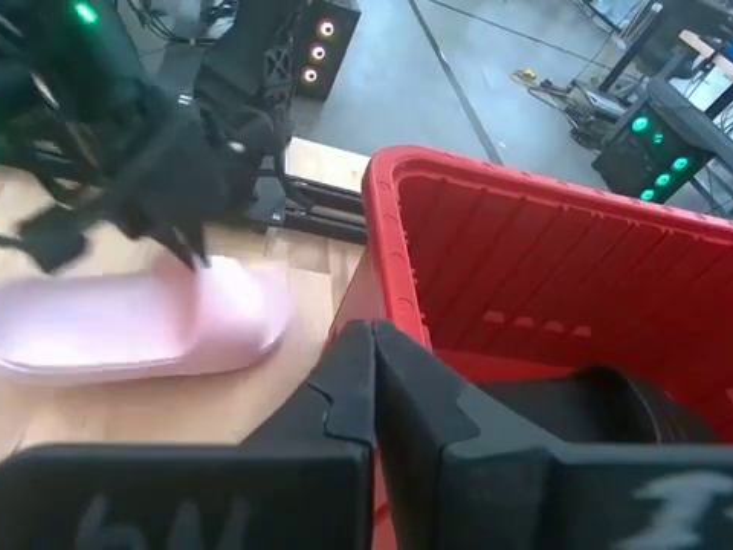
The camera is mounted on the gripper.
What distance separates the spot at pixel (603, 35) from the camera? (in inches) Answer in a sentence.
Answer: From the viewpoint of this photo, the spot at pixel (603, 35) is 204.1 inches away.
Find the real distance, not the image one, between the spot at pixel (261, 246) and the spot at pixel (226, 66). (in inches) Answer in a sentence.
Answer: distance from the spot at pixel (261, 246) to the spot at pixel (226, 66) is roughly 7.2 inches
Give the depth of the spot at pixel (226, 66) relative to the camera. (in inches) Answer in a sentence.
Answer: In camera coordinates, the spot at pixel (226, 66) has a depth of 16.8 inches.
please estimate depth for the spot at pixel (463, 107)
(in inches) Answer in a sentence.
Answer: The spot at pixel (463, 107) appears at a camera distance of 135.4 inches.
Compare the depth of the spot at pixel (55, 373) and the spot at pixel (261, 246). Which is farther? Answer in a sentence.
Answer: Seen from the camera, of the spot at pixel (55, 373) and the spot at pixel (261, 246) the further one is the spot at pixel (261, 246).
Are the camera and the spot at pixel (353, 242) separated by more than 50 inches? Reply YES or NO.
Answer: NO
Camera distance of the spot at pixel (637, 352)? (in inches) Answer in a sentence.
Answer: The camera is separated from the spot at pixel (637, 352) by 21.2 inches.
